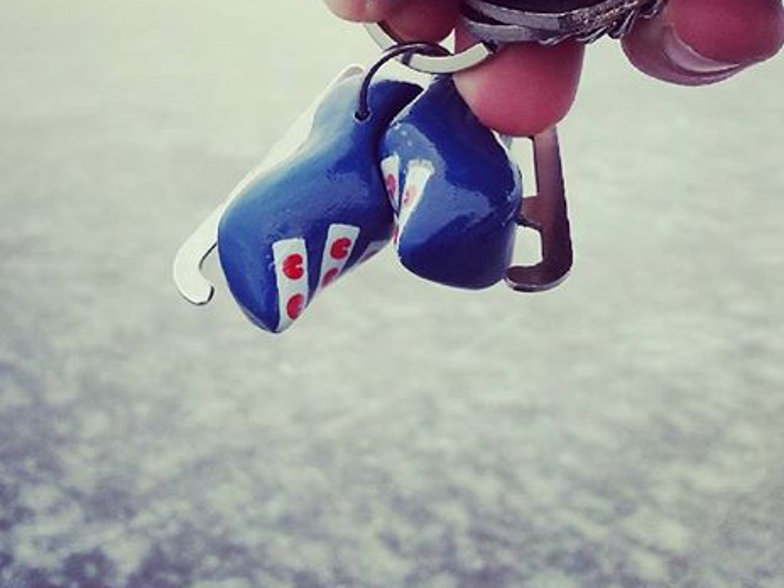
Can you tell how far the key ring at [430, 56] is from the camera?
=> around 22.0 cm
What distance is the blue miniature ice skate at [450, 191] from the camera at?
=> around 22.3 cm
How much is the distance from the blue miniature ice skate at [450, 191] to the key ring at [430, 56]?
=> around 1.8 cm
